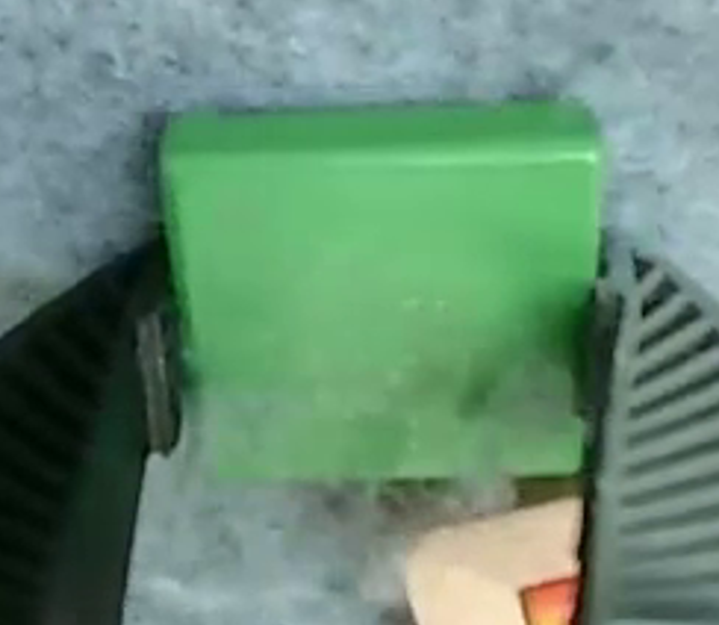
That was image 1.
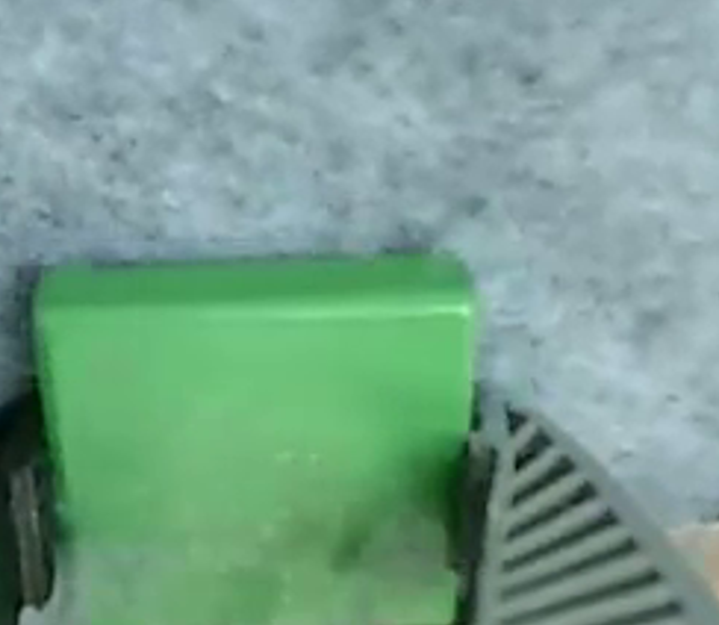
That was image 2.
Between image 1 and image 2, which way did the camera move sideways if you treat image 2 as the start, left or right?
Left
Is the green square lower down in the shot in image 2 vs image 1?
Yes
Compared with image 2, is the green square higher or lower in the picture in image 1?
Higher
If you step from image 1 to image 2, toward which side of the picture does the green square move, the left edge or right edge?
Left edge
